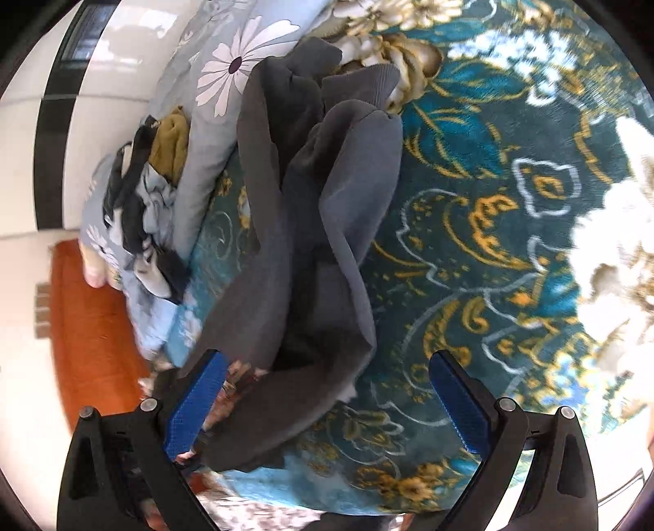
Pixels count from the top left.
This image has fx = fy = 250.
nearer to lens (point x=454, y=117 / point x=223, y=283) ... point x=454, y=117
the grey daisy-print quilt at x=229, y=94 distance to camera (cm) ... 28.6
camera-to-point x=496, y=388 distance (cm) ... 15.9
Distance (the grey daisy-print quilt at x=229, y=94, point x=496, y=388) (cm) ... 48.4
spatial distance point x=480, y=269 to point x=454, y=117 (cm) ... 12.6
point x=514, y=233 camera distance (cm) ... 14.4
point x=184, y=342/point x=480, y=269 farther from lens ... point x=184, y=342
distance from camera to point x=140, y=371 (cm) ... 93.5
